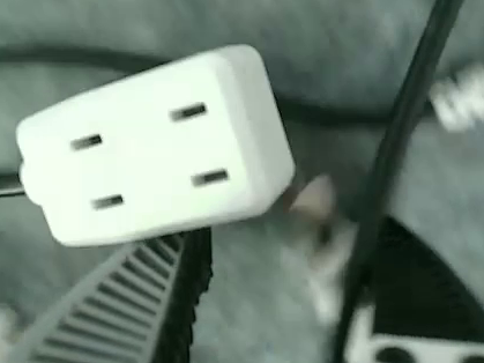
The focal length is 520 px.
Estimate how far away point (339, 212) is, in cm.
11.7
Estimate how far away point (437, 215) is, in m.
0.118
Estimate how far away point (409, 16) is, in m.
0.105
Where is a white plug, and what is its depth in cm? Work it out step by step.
Pixel: (173, 148)
Edge pixels: (129, 77), (175, 230)
Size in pixels = √((175 − 129)² + (230 − 77)²) = 160 px
Actual size ≈ 2.8 cm
Depth = focal length × actual size / size in pixels = 520 × 2.8 / 160 = 9.1 cm
